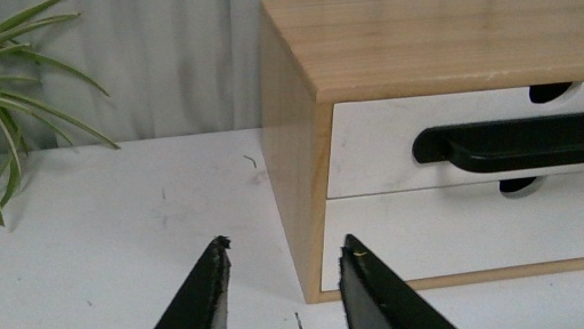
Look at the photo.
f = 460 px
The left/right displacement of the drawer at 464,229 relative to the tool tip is 18.4 cm right.
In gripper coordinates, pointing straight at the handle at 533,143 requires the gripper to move down.
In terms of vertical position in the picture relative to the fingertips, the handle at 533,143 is further up.
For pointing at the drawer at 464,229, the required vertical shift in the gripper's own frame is down.
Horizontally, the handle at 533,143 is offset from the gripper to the right.
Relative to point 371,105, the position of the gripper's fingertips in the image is lower.
